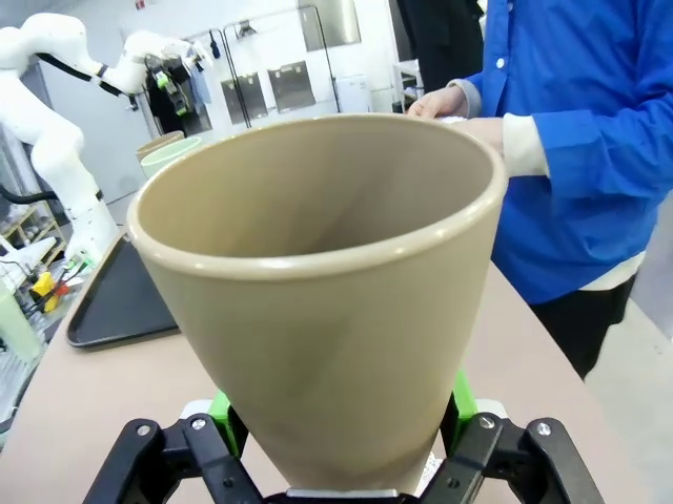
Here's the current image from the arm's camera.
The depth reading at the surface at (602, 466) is 188 mm.
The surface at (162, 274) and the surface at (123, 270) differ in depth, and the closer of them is the surface at (162, 274).
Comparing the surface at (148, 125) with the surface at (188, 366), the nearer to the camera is the surface at (188, 366).
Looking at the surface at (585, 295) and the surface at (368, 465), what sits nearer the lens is the surface at (368, 465).
